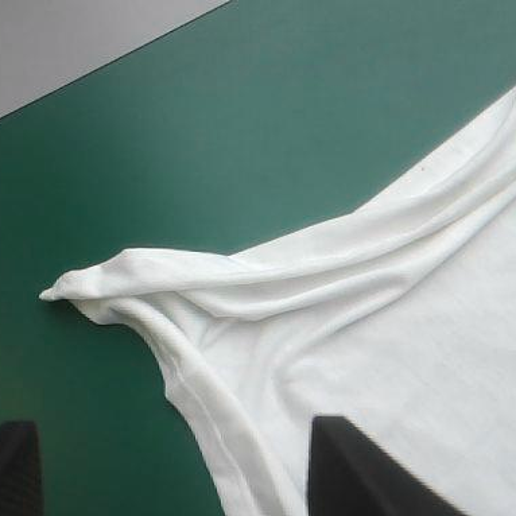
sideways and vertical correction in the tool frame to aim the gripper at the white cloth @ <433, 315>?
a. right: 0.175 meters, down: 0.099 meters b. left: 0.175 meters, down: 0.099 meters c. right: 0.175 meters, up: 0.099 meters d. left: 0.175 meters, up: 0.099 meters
a
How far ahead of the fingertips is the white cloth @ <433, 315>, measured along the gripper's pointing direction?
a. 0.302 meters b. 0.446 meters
a
